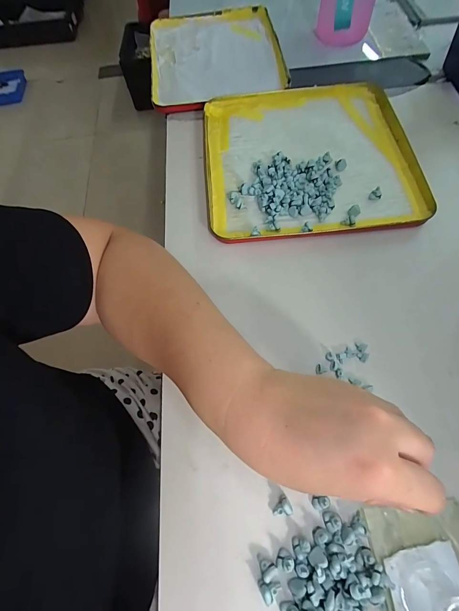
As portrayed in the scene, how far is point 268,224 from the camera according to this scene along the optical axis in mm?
337

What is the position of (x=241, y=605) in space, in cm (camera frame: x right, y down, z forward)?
(0.8, 20.3, 20.9)

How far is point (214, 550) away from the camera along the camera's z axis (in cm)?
22.4

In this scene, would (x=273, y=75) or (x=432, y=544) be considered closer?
(x=432, y=544)

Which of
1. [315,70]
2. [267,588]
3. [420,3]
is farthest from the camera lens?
[420,3]

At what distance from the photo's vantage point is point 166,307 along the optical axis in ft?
0.746

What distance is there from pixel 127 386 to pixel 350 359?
12.39 inches

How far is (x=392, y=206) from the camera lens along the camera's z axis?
13.32 inches

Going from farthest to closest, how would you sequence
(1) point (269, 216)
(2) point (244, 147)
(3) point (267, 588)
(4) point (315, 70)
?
(4) point (315, 70) → (2) point (244, 147) → (1) point (269, 216) → (3) point (267, 588)

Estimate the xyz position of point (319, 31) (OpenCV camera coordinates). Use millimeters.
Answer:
(151, -461, 518)

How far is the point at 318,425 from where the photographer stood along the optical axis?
16.1 cm

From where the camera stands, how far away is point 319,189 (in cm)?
35.0

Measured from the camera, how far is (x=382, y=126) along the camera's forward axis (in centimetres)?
39.8

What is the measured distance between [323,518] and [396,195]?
325 millimetres

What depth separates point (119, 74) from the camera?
2098mm

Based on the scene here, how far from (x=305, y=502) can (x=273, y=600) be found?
0.205 ft

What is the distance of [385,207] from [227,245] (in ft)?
0.585

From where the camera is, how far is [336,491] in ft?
0.513

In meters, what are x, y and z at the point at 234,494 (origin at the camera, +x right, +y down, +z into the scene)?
(0.004, 0.146, 0.238)

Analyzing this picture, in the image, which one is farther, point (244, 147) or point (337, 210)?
point (244, 147)

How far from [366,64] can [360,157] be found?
0.778ft

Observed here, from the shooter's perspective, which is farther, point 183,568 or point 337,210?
point 337,210

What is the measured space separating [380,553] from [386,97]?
0.514 m
